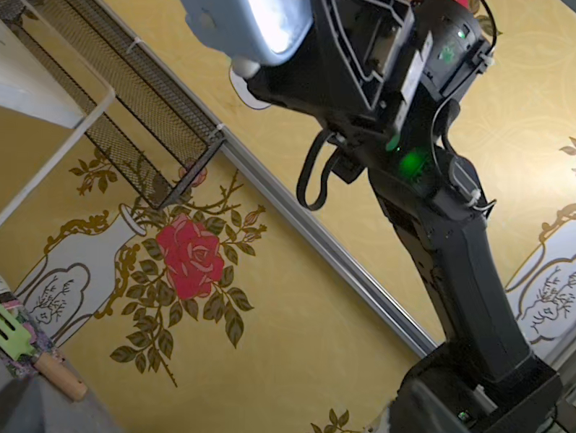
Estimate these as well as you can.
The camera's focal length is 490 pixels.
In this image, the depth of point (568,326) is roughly 85.8 cm.
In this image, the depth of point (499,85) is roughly 84.8 cm.
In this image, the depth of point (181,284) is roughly 81.8 cm.
